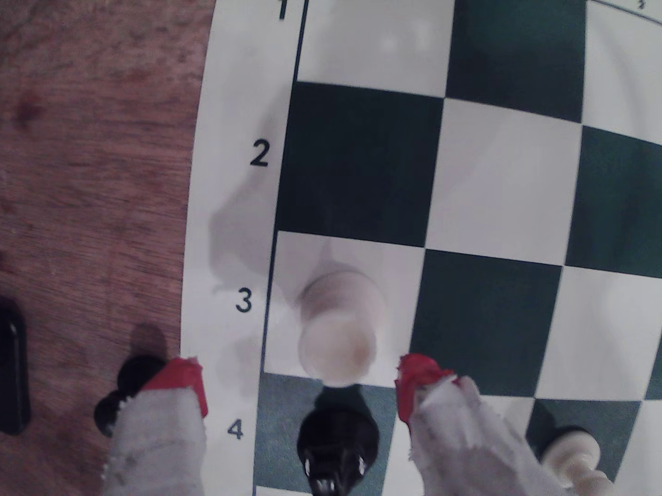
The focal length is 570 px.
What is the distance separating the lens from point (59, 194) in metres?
0.14

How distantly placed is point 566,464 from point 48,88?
18.3 cm

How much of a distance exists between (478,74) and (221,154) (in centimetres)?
6.7

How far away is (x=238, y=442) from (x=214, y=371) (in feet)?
0.07

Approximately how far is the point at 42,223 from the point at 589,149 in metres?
0.15

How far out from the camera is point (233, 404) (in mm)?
148

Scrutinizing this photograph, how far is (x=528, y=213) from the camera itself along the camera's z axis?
135 millimetres

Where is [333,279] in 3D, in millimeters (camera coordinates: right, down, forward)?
(1, 8, 136)

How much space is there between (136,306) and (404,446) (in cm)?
8.3

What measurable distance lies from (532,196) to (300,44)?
6.9 centimetres

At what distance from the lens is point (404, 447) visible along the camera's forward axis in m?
0.15

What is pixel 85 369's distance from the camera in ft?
0.50

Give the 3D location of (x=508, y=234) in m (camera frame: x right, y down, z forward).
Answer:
(0.044, -0.004, 0.137)

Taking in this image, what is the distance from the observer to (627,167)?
131 millimetres

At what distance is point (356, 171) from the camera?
137 millimetres

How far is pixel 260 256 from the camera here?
14.2 centimetres

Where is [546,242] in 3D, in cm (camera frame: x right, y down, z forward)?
(5.5, -0.2, 13.6)

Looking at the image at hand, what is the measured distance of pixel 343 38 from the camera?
0.13 meters
